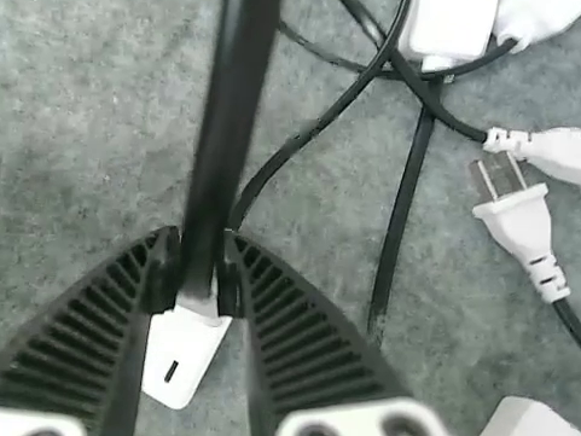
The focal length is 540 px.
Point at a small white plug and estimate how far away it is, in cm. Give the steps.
Position in the image: (513, 211)
Edges: (500, 245), (546, 208)
Size in the image = sqrt((546 - 500)^2 + (245 - 208)^2) = 59 px
Actual size ≈ 2.0 cm
Depth = focal length * actual size / size in the image = 540 * 2.0 / 59 = 18.3 cm
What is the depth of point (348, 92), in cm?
20.7
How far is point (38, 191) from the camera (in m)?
0.201
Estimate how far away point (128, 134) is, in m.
0.207
